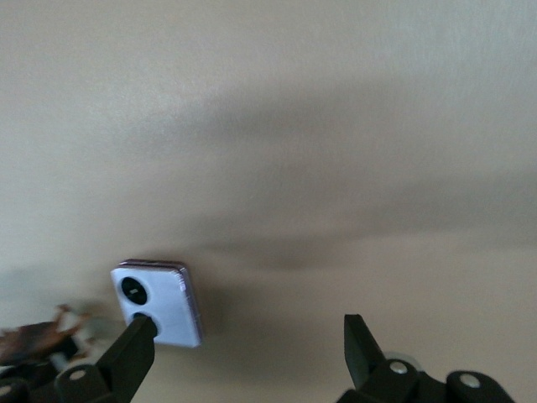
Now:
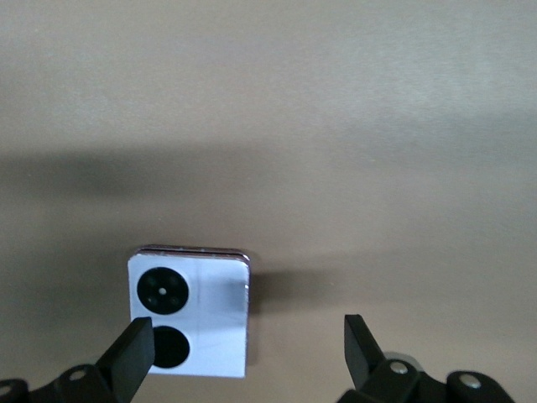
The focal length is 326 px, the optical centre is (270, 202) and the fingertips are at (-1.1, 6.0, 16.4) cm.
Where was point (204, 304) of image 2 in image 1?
[161, 299]
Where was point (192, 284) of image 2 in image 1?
[150, 287]
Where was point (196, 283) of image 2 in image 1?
[152, 286]
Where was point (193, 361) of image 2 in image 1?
[165, 334]
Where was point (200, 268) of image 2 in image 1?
[151, 277]
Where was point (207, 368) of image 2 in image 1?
[175, 339]
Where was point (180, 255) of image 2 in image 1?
[140, 268]
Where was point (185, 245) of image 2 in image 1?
[148, 259]
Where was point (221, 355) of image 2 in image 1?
[181, 331]
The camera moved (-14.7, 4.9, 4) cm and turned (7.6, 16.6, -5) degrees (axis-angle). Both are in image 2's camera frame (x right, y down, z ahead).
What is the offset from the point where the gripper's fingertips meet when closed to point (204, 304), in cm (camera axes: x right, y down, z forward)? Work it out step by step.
Same point in image 1: (161, 299)
Lens distortion: small
Without the rotation = (161, 299) rotated by (-7.6, -16.6, 5) degrees = (18, 353)
Disparity in x = 18 - 204 = -186 px
Pixels from centre = 18 - 270 = -252 px
Depth = (focal length × move right - pixels from centre × move ahead) / disparity = (326 × (-14.7) - (-252) × 4) / (-186) = (-4792.2 - (-1008)) / (-186) = -3784.2 / (-186) = 20.3 cm
Right of the camera = (x - centre x) × depth / focal length = (204 - 270) × 20.3 / 326 = -4.1 cm
Down from the camera = (y - centre y) × depth / focal length = (304 - 202) × 20.3 / 326 = 6.4 cm
From the fingertips = (right, down, depth) - fingertips = (-4.1, 6.4, 20.3) - (-1.1, 6.0, 16.4) = (-3.0, 0.4, 3.9) cm
Between the fingers? no
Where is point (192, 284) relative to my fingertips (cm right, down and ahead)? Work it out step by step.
Same point in image 1: (150, 287)
Lens distortion: small
Without the rotation = (150, 287) rotated by (-7.6, -16.6, 5) degrees = (5, 338)
Disparity in x = 5 - 192 = -187 px
Pixels from centre = 5 - 270 = -265 px
Depth = (focal length × move right - pixels from centre × move ahead) / disparity = (326 × (-14.7) - (-265) × 4) / (-187) = (-4792.2 - (-1060)) / (-187) = -3732.2 / (-187) = 20.0 cm
Right of the camera = (x - centre x) × depth / focal length = (192 - 270) × 20.0 / 326 = -4.8 cm
Down from the camera = (y - centre y) × depth / focal length = (284 - 202) × 20.0 / 326 = 5.0 cm
From the fingertips = (right, down, depth) - fingertips = (-4.8, 5.0, 20.0) - (-1.1, 6.0, 16.4) = (-3.7, -1.0, 3.6) cm
Between the fingers? no
